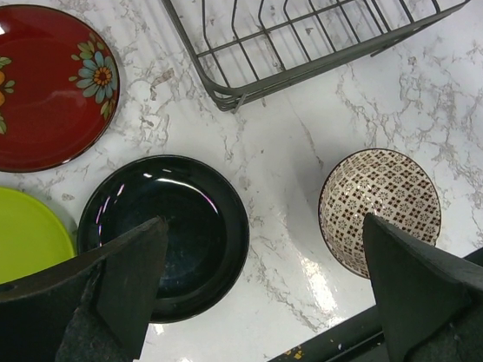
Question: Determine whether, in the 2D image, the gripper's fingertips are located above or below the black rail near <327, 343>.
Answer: above

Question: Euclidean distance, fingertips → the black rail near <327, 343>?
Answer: 24.5 cm

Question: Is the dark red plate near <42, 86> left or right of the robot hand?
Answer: left

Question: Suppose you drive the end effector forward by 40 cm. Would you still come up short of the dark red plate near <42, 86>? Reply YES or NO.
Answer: NO

